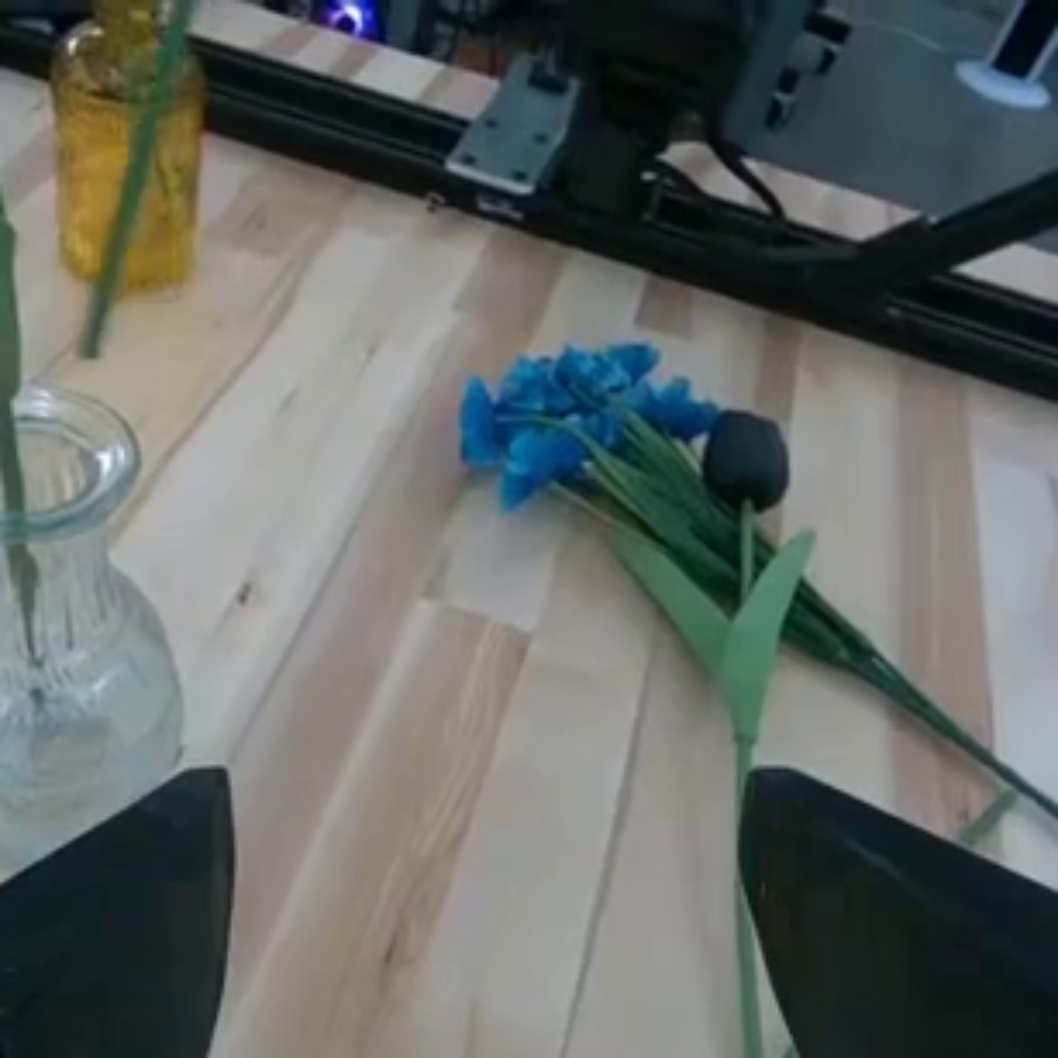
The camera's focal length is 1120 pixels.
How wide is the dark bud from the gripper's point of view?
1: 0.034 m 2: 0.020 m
1: 0.034 m
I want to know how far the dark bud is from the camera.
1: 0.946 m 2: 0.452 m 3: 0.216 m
2: 0.452 m
